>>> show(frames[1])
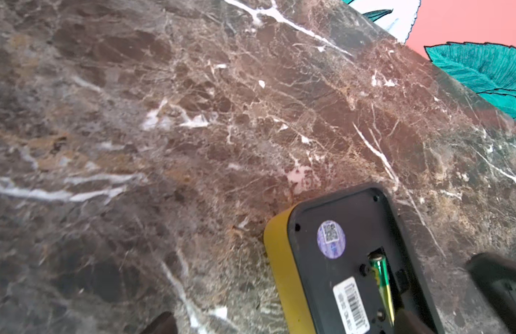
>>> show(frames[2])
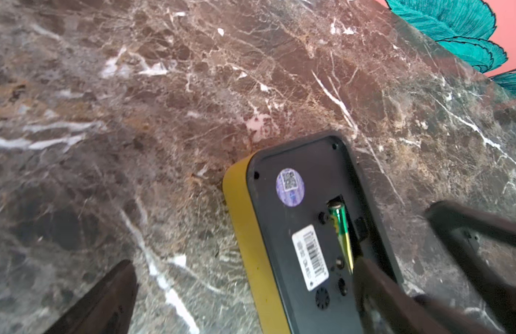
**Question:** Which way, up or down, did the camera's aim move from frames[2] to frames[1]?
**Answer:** up

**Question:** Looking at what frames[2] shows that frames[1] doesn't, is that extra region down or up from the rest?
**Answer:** down

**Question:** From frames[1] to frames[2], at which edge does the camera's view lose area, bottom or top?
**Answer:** top

